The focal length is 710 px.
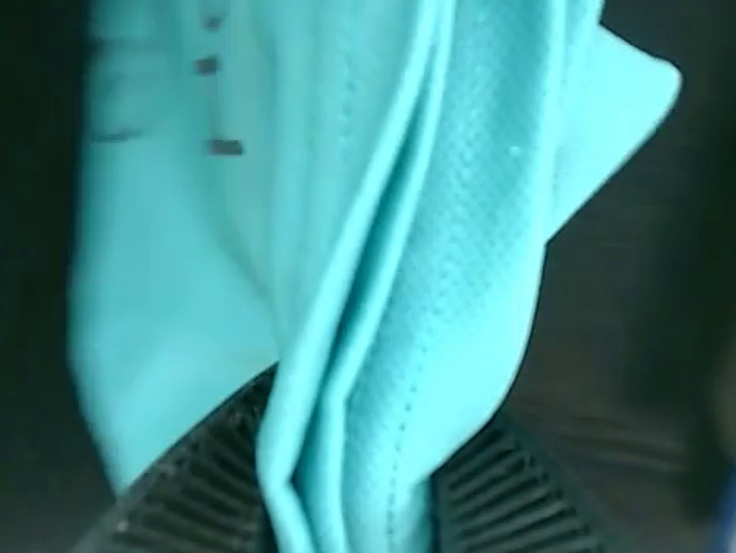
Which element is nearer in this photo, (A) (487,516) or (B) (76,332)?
(A) (487,516)

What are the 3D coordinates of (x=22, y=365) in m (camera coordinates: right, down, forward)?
(-0.106, 0.027, 0.228)

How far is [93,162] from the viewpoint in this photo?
212 millimetres

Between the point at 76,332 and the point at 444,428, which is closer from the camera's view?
the point at 444,428

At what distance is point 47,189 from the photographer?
0.217m

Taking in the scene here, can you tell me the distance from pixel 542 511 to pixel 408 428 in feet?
0.066

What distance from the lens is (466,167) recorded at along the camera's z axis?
9.4 cm

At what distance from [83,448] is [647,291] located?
18.6 cm

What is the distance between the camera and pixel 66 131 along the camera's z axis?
21.3cm

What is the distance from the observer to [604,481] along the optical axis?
0.761ft

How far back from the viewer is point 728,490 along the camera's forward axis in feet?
0.756

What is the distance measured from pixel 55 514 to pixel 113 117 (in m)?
0.130

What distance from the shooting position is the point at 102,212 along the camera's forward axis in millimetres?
212

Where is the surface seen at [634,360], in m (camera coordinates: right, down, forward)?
(0.086, 0.027, 0.224)

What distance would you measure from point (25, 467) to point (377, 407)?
0.604ft

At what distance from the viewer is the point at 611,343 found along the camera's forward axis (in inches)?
8.79

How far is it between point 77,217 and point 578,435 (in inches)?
6.73

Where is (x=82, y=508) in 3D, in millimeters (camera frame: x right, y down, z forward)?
(-92, 75, 239)

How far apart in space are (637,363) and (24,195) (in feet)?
0.642

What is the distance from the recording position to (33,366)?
228mm

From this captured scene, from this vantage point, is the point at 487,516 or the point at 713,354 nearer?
the point at 487,516
